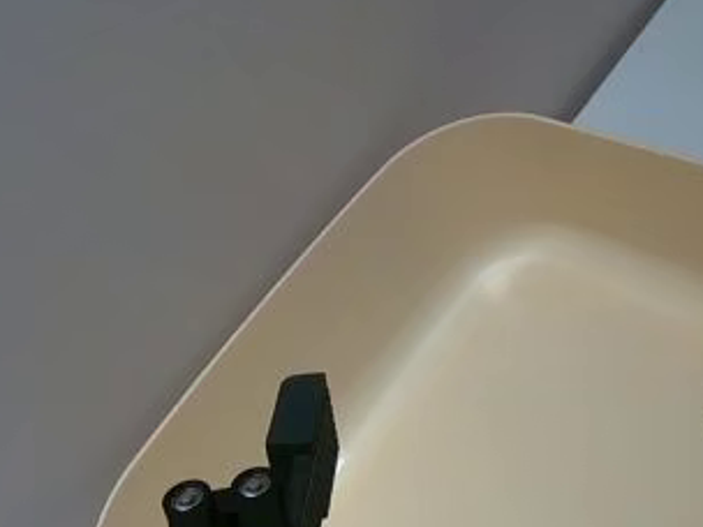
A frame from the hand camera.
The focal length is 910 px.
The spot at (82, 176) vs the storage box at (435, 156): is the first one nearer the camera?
yes
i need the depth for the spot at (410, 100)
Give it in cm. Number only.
38.4
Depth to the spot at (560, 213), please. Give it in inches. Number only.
15.5
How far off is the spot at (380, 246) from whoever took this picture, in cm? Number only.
36.8
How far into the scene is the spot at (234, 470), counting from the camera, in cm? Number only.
34.5
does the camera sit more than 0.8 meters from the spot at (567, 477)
no
